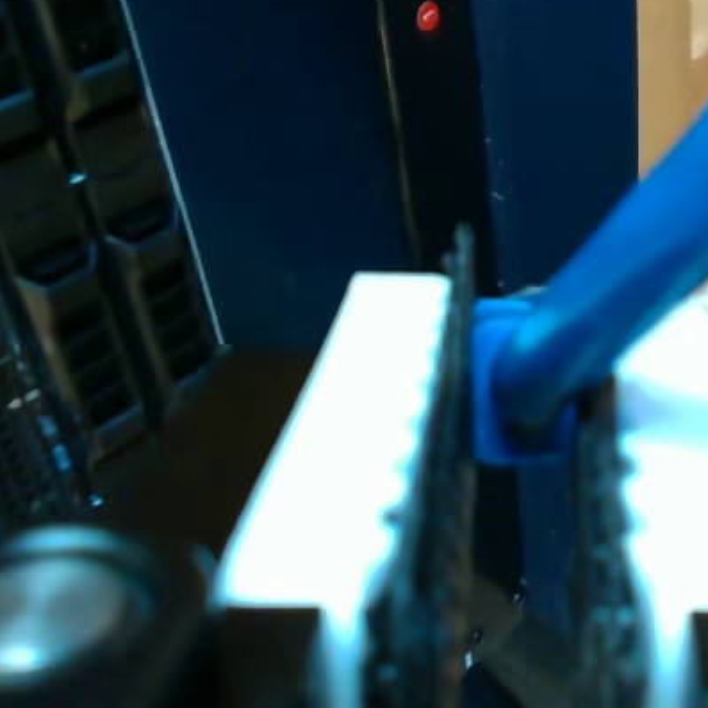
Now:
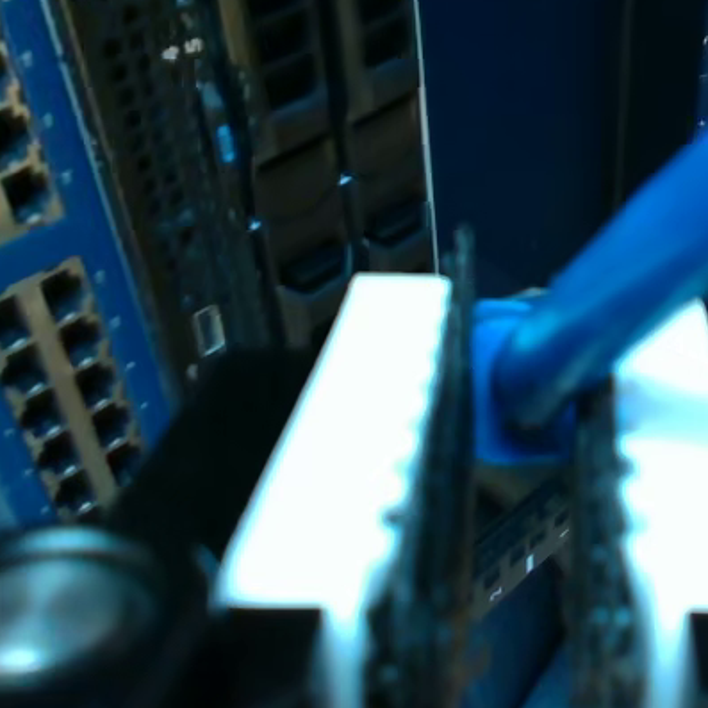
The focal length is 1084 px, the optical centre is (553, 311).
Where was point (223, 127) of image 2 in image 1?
[60, 444]
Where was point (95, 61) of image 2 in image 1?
out of view
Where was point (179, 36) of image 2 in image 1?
[19, 392]
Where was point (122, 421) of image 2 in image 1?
hidden
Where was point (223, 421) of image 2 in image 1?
on the gripper
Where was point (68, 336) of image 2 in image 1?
out of view
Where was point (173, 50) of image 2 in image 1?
[16, 402]
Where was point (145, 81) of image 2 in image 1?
out of view
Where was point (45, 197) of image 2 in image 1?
out of view
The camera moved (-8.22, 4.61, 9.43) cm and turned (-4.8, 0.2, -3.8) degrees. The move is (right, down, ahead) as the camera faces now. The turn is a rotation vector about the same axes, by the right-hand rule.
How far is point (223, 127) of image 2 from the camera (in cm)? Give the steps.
Match in image 1: (60, 444)
Lens distortion: small
Without the rotation = (60, 444) rotated by (4.8, -0.2, 3.8) degrees = (53, 320)
Parallax in y = 320 - 127 = 193 px
Pixels from centre = 320 - 311 = 9 px
Depth = (focal length * move down - pixels from centre * move ahead) / parallax = (1084 * 4.61 - 9 * 9.43) / 193 = (4997.24 - 84.87) / 193 = 4912.37 / 193 = 25.5 cm
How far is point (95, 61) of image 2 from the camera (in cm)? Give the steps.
Match in image 1: out of view, so can't triangulate
Estimated depth ≈ 23.1 cm
